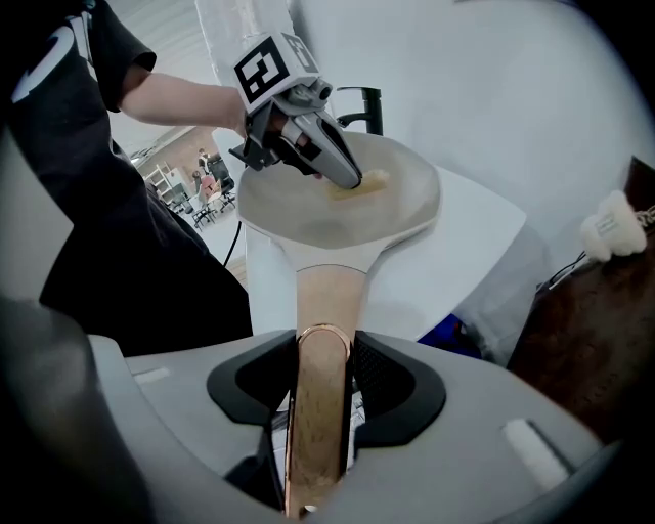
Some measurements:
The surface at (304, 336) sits 0.091 meters from the camera.
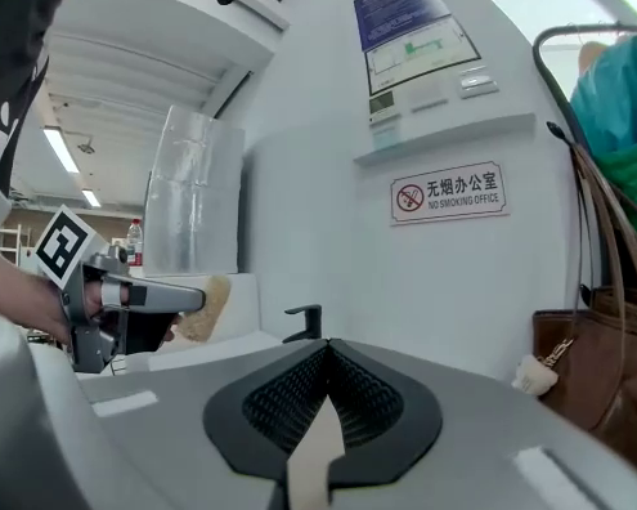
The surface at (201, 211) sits 0.696 meters from the camera.
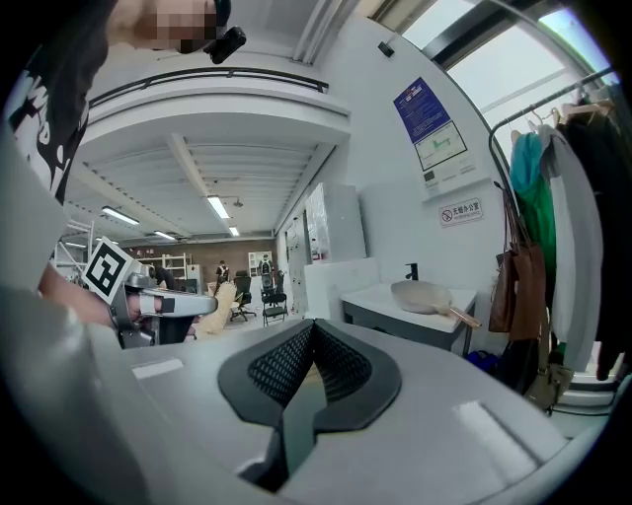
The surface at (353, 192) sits 1.308 meters from the camera.
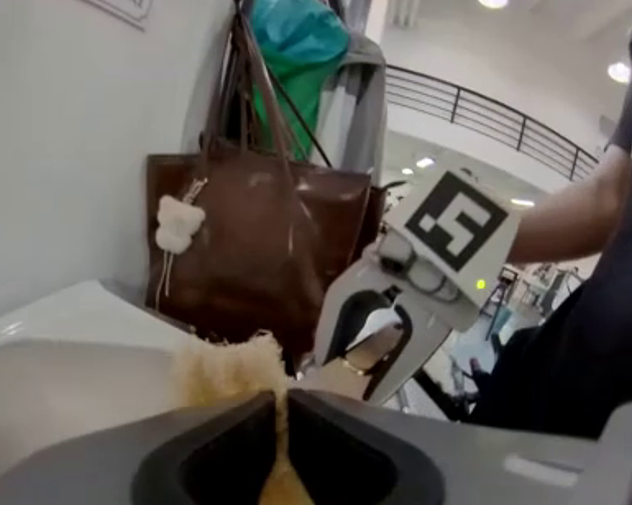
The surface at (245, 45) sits 0.338 meters from the camera.
